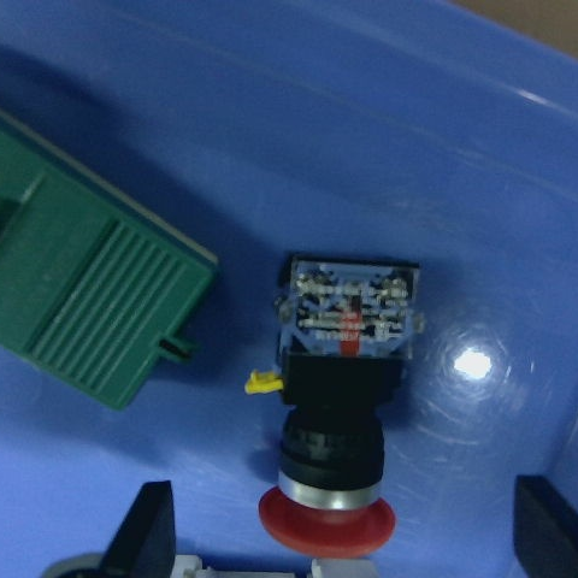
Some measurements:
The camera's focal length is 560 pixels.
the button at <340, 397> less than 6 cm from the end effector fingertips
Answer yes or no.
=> Yes.
